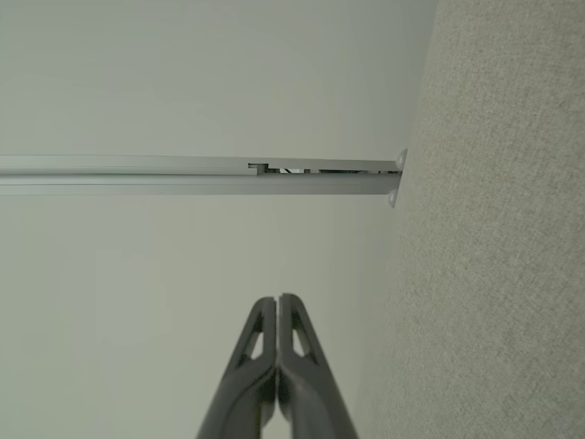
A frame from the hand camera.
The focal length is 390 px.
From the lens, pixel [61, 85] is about 468 mm away.
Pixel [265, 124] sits 511 mm from the camera.
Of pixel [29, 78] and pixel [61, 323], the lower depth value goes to pixel [29, 78].
